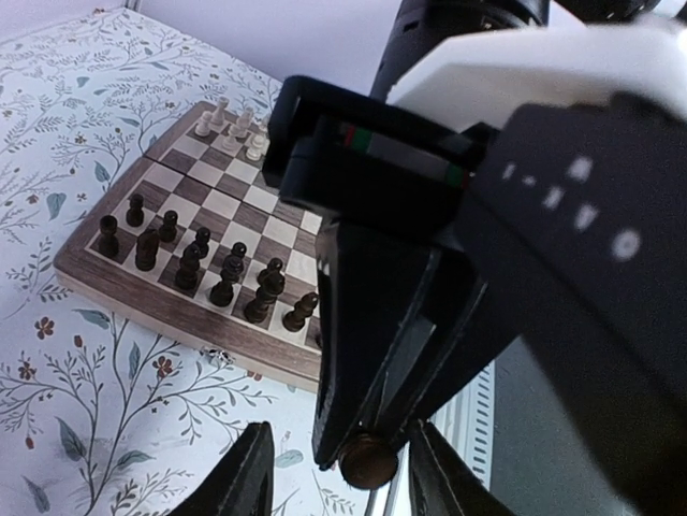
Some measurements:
Question: What is the distance between the camera and the spot at (x=196, y=296)?
A. 18.4 inches
B. 5.6 inches
C. 10.1 inches
Answer: C

Question: Depth reading at the spot at (x=350, y=362)?
A. 10.8 inches
B. 6.1 inches
C. 3.4 inches
D. 1.9 inches
Answer: C

Question: Please report the distance between the lens and the spot at (x=357, y=432).
A. 2.6 inches
B. 8.0 inches
C. 5.5 inches
D. 3.8 inches
Answer: D

Question: Checking: how far is the spot at (x=350, y=362) from the spot at (x=357, y=432)?
A. 1.0 inches
B. 1.6 inches
Answer: A

Question: How much more remote from the camera is the spot at (x=99, y=186) than the spot at (x=394, y=388)?
A. 4.4 inches
B. 7.9 inches
Answer: B

